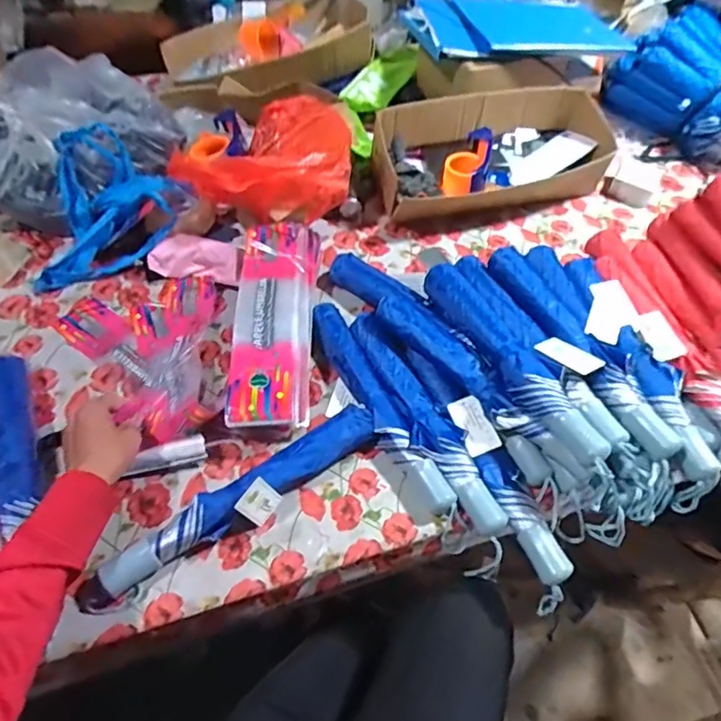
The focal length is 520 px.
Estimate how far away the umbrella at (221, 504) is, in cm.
59.7
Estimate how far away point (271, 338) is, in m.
0.705
